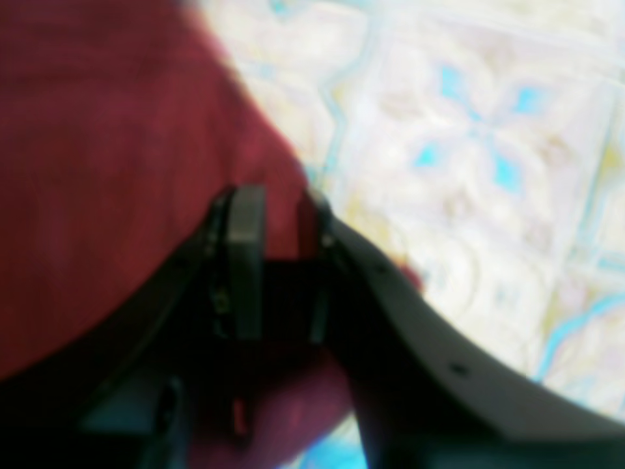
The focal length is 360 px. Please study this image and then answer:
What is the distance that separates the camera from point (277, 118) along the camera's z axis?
15.4 centimetres

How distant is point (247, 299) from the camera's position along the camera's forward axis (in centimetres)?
9.5

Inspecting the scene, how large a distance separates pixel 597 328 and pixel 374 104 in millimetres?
132

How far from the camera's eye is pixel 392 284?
0.258 ft

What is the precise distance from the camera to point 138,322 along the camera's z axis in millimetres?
63

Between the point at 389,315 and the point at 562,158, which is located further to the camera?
the point at 562,158

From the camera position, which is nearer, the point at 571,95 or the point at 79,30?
the point at 79,30

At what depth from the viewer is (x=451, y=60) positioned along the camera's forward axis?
0.532ft

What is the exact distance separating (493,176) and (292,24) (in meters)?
0.109

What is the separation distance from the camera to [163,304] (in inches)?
2.69

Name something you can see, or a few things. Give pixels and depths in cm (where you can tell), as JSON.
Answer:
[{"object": "pastel tiled worktop", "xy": [510, 163], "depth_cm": 16.2}, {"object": "t-shirt", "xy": [22, 182]}]

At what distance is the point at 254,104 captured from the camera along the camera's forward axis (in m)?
0.151

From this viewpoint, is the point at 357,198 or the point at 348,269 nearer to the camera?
the point at 348,269

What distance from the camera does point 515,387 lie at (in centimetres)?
5.6

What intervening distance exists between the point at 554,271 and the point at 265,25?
0.162 meters

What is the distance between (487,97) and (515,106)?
0.013 metres

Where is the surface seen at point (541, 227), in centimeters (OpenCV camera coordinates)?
(9.6, -0.3, 16.1)

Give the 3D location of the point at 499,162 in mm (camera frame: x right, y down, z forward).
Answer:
(79, -31, 162)
